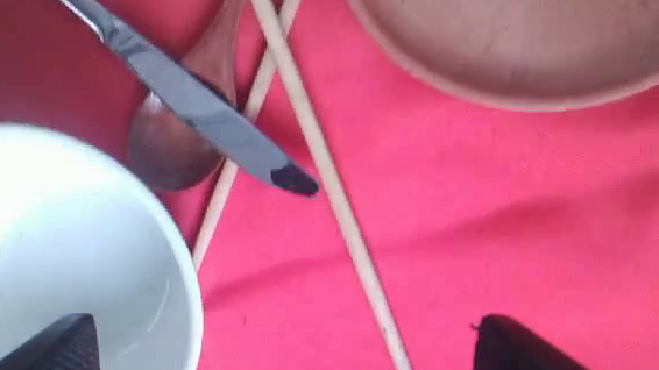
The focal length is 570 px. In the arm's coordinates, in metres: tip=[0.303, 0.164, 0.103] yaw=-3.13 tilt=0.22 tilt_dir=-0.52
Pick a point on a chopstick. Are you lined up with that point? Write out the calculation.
Chopstick: pixel (335, 194)
Spot straight below the gripper: (331, 209)
Offset right in the image: about 0.001 m
Offset up in the image: about 0.006 m
Image right, in the arm's axes = (cos(yaw), sin(yaw)) = (cos(-3.13), sin(-3.13)) = (-1.000, -0.012)
Image up, in the arm's axes = (-sin(yaw), cos(yaw)) = (0.012, -1.000)
Move = offset right * image right + offset up * image up = 0.001 * (-1.000, -0.012) + 0.006 * (0.012, -1.000) = (-0.001, -0.006) m
Target = tip + move = (0.303, 0.164) + (-0.001, -0.006) = (0.302, 0.158) m
Length of the move = sqrt((-0.001)^2 + (-0.006)^2) = 0.006 m
Lined up (within 0.02 m)? 0.006 < 0.02, so yes
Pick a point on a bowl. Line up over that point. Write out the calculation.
Bowl: pixel (19, 267)
Spot straight below the gripper: (331, 209)
Offset right in the image: about -0.129 m
Offset up in the image: about -0.031 m
Image right, in the arm's axes = (cos(yaw), sin(yaw)) = (cos(-3.13), sin(-3.13)) = (-1.000, -0.012)
Image up, in the arm's axes = (-sin(yaw), cos(yaw)) = (0.012, -1.000)
Move = offset right * image right + offset up * image up = -0.129 * (-1.000, -0.012) + (-0.031) * (0.012, -1.000) = (0.129, 0.033) m
Target = tip + move = (0.303, 0.164) + (0.129, 0.033) = (0.432, 0.197) m
Length of the move = sqrt(0.129^2 + 0.033^2) = 0.133 m
Lined up already (within 0.02 m)? 0.133 >= 0.02, so no
